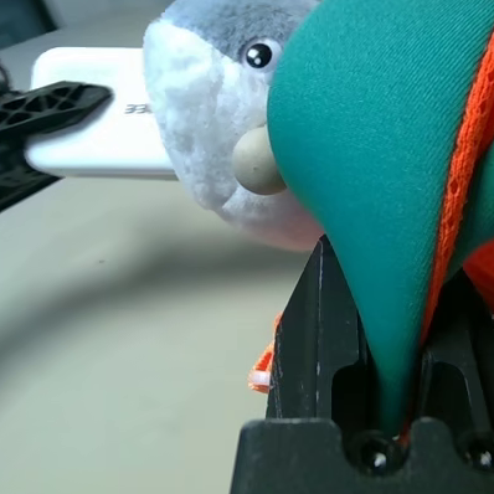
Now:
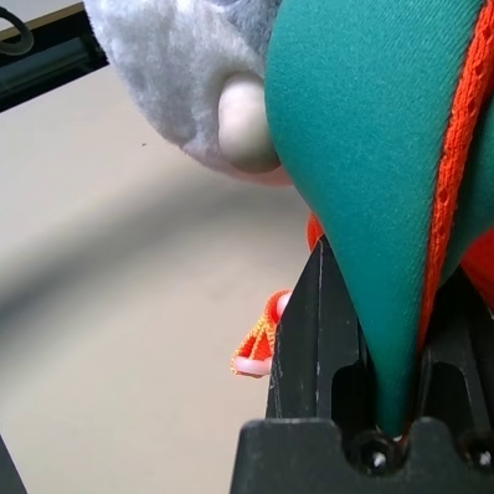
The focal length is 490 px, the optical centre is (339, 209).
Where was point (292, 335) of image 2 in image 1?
on the gripper
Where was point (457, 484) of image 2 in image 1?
on the gripper
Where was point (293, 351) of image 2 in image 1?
on the gripper
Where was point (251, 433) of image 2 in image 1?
on the gripper
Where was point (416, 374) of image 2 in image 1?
on the gripper
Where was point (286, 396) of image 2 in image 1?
on the gripper
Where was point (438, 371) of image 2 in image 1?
on the gripper
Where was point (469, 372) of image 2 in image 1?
on the gripper
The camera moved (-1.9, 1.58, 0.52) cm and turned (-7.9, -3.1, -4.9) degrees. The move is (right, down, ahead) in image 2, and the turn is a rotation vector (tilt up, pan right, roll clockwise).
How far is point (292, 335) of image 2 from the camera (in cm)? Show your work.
Match in image 1: it moves with the camera, so can't triangulate
Depth by eye ~ 8.4 cm
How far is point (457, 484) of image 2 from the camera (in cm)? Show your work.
Match in image 1: it moves with the camera, so can't triangulate
Depth by eye ~ 5.5 cm
